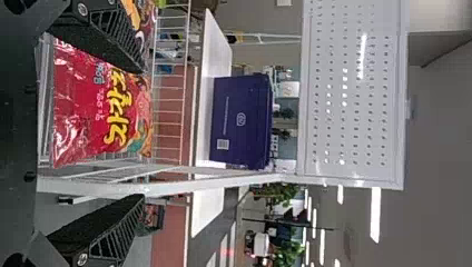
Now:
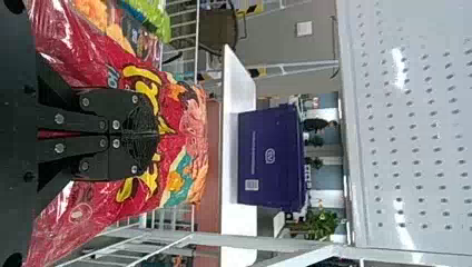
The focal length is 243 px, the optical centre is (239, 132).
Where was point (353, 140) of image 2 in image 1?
[303, 102]
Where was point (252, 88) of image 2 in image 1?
[228, 54]
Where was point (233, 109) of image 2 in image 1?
[210, 74]
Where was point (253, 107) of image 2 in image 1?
[228, 73]
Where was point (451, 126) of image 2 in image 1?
[367, 96]
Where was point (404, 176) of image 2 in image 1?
[334, 128]
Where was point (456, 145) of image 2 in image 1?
[369, 109]
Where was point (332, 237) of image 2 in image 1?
[291, 201]
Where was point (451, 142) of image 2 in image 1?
[366, 107]
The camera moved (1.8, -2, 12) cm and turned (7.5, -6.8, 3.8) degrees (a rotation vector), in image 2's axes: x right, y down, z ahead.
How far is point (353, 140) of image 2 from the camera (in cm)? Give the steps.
Same point in image 1: (303, 102)
Lens distortion: small
Without the rotation = (303, 102) rotated by (-7.5, 6.8, -3.8) degrees = (333, 128)
Disparity in x = 333 - 353 = -20 px
Pixels from centre = 333 - 239 = 94 px
Depth = (focal length * move right - pixels from centre * move ahead) / disparity = (243 * 1.8 - 94 * 12) / (-20) = (437.4 - 1128) / (-20) = -690.6 / (-20) = 34.5 cm
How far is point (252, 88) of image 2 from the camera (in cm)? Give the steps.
Same point in image 1: (228, 54)
Lens distortion: small
Without the rotation = (228, 54) rotated by (-7.5, 6.8, -3.8) degrees = (253, 88)
Disparity in x = 253 - 252 = 1 px, too small to triangulate
Estimated depth: about 167.0 cm
